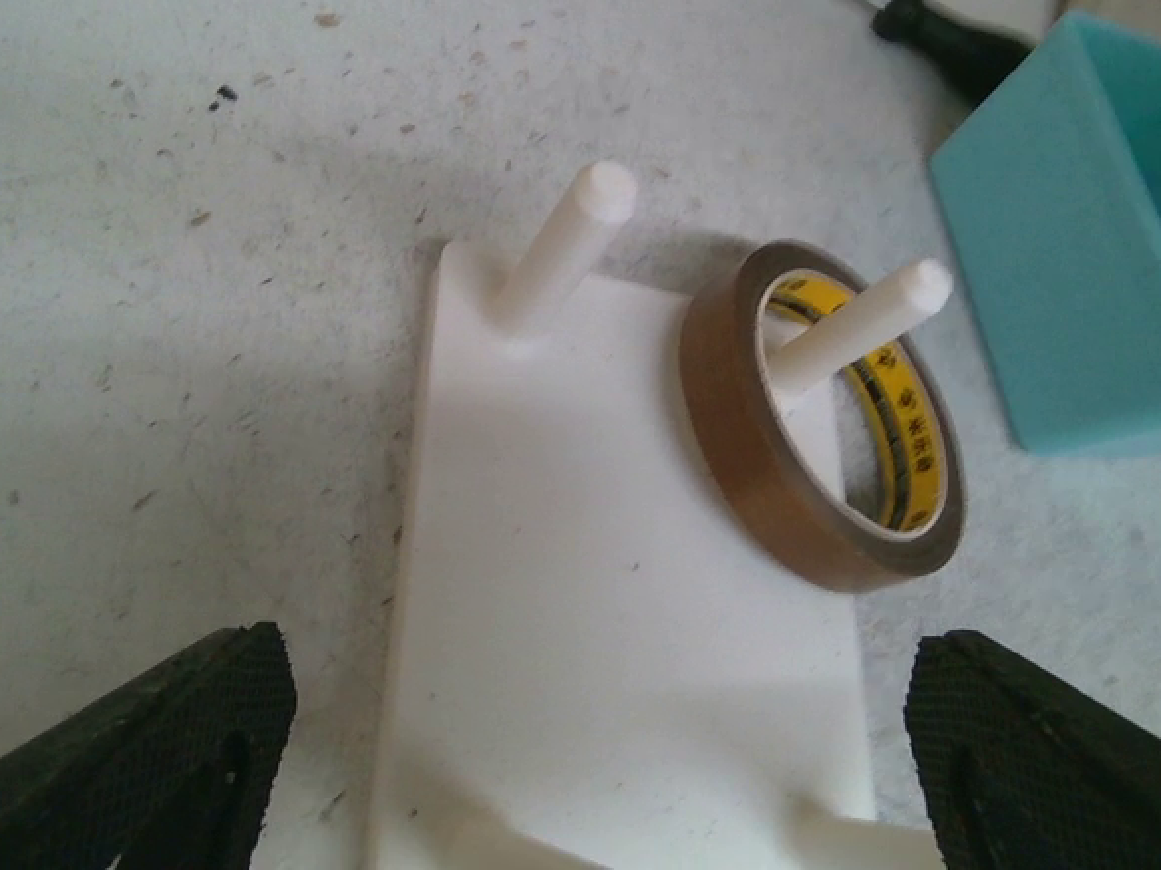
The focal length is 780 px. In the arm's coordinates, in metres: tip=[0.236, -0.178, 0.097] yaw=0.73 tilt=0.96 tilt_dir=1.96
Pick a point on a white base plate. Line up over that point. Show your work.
White base plate: at (619, 686)
Where the gripper would land: (456, 711)
Offset right in the image ≈ 0.037 m
Offset up in the image ≈ 0.005 m
Image right, in the arm's axes = (cos(yaw), sin(yaw)) = (cos(0.73), sin(0.73)) = (0.745, 0.667)
Image up, in the arm's axes = (-sin(yaw), cos(yaw)) = (-0.667, 0.745)
Move = offset right × image right + offset up × image up = 0.037 × (0.745, 0.667) + 0.005 × (-0.667, 0.745) = (0.024, 0.028) m
New position = tip + move = (0.236, -0.178) + (0.024, 0.028) = (0.260, -0.150) m
Length of the move = √(0.024² + 0.028²) = 0.037 m
Lined up before moving (within 0.02 m)? 0.037 ≥ 0.02, so no
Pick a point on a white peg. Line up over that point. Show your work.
White peg: at (889, 308)
Where the gripper would land: (456, 711)
Offset right in the image ≈ 0.081 m
Offset up in the image ≈ 0.085 m
Image right, in the arm's axes = (cos(yaw), sin(yaw)) = (cos(0.73), sin(0.73)) = (0.745, 0.667)
Image up, in the arm's axes = (-sin(yaw), cos(yaw)) = (-0.667, 0.745)
Move = offset right × image right + offset up × image up = 0.081 × (0.745, 0.667) + 0.085 × (-0.667, 0.745) = (0.004, 0.117) m
New position = tip + move = (0.236, -0.178) + (0.004, 0.117) = (0.240, -0.061) m
Length of the move = √(0.004² + 0.117²) = 0.117 m
Lined up before moving (within 0.02 m)? 0.117 ≥ 0.02, so no
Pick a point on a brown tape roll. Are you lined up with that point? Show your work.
Brown tape roll: at (839, 551)
Where the gripper would land: (456, 711)
Offset right in the image ≈ 0.084 m
Offset up in the image ≈ 0.036 m
Image right, in the arm's axes = (cos(yaw), sin(yaw)) = (cos(0.73), sin(0.73)) = (0.745, 0.667)
Image up, in the arm's axes = (-sin(yaw), cos(yaw)) = (-0.667, 0.745)
Move = offset right × image right + offset up × image up = 0.084 × (0.745, 0.667) + 0.036 × (-0.667, 0.745) = (0.039, 0.083) m
New position = tip + move = (0.236, -0.178) + (0.039, 0.083) = (0.275, -0.095) m
Length of the move = √(0.039² + 0.083²) = 0.092 m
Lined up (within 0.02 m)? 0.092 ≥ 0.02, so no
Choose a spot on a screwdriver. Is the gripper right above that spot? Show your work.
Screwdriver: at (973, 54)
Where the gripper would land: (456, 711)
Offset right in the image ≈ 0.199 m
Offset up in the image ≈ 0.263 m
Image right, in the arm's axes = (cos(yaw), sin(yaw)) = (cos(0.73), sin(0.73)) = (0.745, 0.667)
Image up, in the arm's axes = (-sin(yaw), cos(yaw)) = (-0.667, 0.745)
Move = offset right × image right + offset up × image up = 0.199 × (0.745, 0.667) + 0.263 × (-0.667, 0.745) = (-0.027, 0.329) m
New position = tip + move = (0.236, -0.178) + (-0.027, 0.329) = (0.209, 0.151) m
Length of the move = √((-0.027)² + 0.329²) = 0.330 m
Lined up (within 0.02 m)? 0.330 ≥ 0.02, so no
